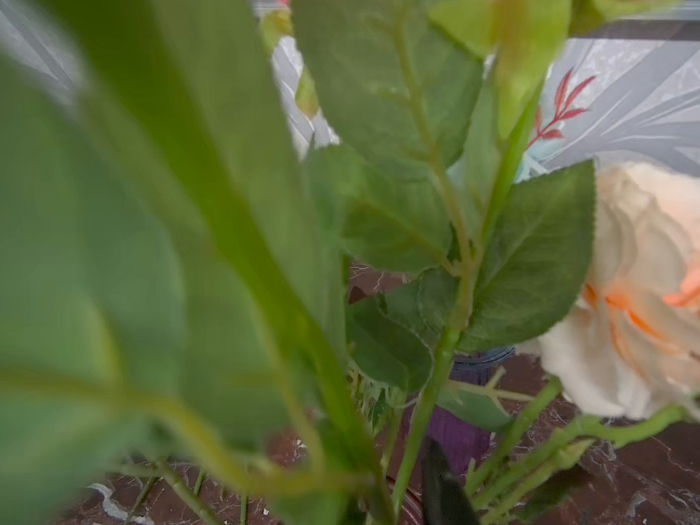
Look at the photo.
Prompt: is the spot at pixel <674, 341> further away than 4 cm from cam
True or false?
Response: true

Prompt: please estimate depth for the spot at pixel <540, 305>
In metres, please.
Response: It's roughly 0.088 m from the lens.

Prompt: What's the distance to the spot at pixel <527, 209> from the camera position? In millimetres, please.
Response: Its depth is about 91 mm.

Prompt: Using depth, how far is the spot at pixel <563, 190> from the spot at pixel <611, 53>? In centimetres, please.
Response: Somewhere around 42.8 cm.

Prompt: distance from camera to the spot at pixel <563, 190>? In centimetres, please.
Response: Somewhere near 8.6 cm.

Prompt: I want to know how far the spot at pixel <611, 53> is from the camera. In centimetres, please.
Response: I'd say 36.6 cm.

